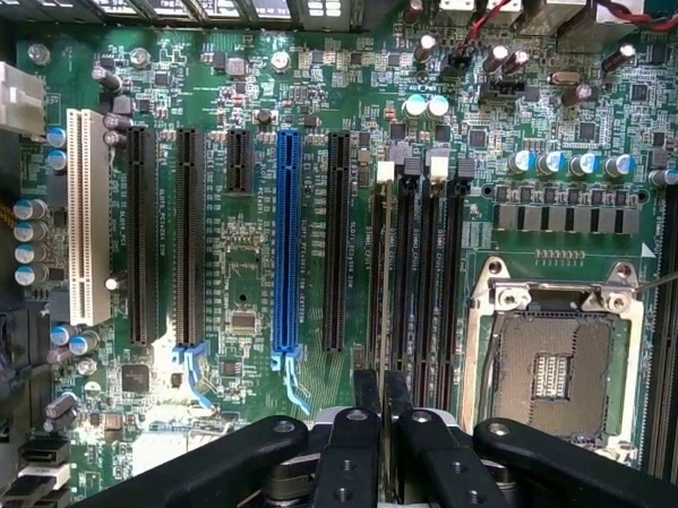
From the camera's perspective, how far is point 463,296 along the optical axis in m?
0.189

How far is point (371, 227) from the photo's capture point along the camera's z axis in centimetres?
18.7

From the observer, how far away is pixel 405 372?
0.190 m

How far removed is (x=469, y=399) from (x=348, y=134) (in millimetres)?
123

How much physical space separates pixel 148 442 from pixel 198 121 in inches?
5.46

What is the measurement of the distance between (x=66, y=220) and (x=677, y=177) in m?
0.253

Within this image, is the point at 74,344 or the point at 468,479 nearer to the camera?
the point at 468,479

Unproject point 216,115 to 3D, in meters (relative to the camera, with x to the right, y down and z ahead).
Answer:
(-0.050, -0.057, 0.184)

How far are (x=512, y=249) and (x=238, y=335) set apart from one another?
0.401 ft

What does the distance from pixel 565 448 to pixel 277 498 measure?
0.206 ft

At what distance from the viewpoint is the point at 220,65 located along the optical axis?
0.597 ft

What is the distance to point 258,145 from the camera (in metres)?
0.185

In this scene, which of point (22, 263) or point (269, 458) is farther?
point (22, 263)

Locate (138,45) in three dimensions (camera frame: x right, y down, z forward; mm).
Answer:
(-82, -85, 182)

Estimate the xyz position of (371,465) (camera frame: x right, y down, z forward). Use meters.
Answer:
(0.006, 0.041, 0.086)

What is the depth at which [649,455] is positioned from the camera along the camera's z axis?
194 millimetres

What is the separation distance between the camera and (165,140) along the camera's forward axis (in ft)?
0.607

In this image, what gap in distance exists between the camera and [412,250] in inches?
7.30

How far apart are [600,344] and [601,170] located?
7.5cm

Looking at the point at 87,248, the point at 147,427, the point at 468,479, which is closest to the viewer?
the point at 468,479

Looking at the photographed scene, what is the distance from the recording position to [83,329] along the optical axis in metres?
0.191

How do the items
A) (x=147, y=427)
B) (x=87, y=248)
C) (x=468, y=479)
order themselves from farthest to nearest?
(x=147, y=427)
(x=87, y=248)
(x=468, y=479)

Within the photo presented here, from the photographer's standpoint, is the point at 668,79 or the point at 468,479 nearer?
the point at 468,479
